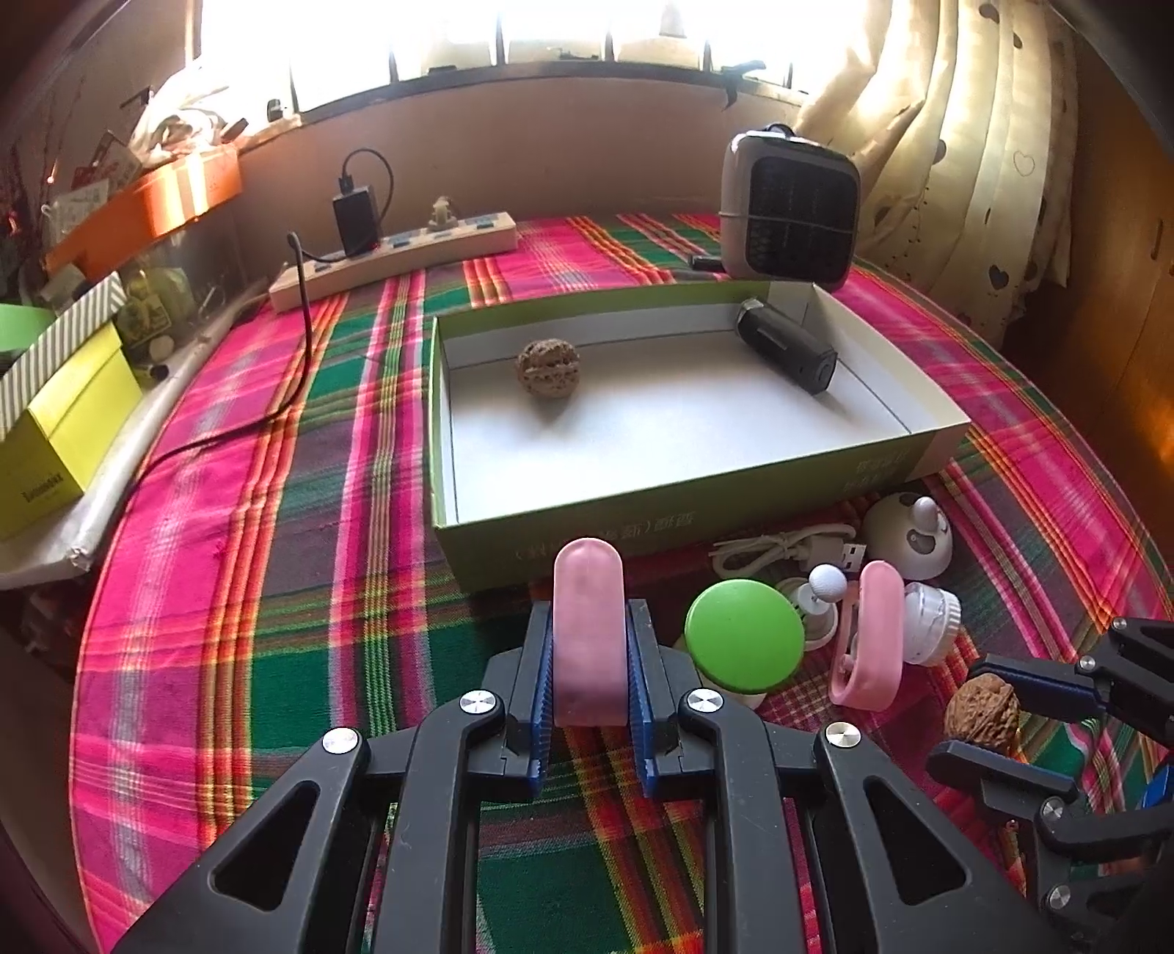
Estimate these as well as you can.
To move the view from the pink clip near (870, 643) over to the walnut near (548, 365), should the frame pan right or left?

left

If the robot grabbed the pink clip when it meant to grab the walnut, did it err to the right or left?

right

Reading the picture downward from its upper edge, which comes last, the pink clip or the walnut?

the pink clip

